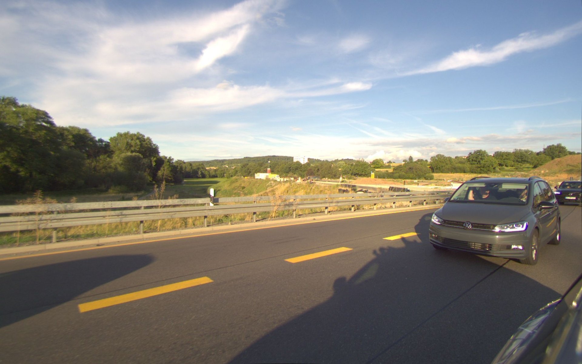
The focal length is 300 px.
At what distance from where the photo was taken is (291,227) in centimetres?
964

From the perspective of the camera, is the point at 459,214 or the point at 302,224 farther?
the point at 302,224

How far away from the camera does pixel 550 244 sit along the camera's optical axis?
714 centimetres

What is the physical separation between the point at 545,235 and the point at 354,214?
781cm

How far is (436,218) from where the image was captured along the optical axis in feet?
21.5

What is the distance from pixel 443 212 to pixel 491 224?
968 mm

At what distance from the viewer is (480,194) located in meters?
7.46

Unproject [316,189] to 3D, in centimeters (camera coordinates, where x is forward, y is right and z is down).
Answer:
(7672, 761, 261)

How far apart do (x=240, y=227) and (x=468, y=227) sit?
6353 millimetres

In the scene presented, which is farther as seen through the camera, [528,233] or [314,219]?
[314,219]

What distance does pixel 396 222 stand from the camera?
11.0 m

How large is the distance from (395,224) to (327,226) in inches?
101

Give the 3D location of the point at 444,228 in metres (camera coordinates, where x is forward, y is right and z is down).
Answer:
(6.10, 3.19, 0.97)

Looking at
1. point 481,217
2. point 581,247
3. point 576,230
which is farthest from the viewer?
point 576,230

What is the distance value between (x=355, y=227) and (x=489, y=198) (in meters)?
3.86

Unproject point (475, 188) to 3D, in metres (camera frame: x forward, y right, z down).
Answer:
(7.62, 4.77, 0.25)

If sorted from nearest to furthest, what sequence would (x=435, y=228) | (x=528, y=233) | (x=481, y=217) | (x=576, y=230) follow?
(x=528, y=233) < (x=481, y=217) < (x=435, y=228) < (x=576, y=230)

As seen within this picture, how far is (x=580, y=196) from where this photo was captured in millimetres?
19649

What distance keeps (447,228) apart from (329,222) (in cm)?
521

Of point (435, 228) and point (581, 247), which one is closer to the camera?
point (435, 228)

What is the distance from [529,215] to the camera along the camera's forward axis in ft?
18.1

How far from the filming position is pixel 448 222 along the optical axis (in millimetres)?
6139

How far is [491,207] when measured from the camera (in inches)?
232
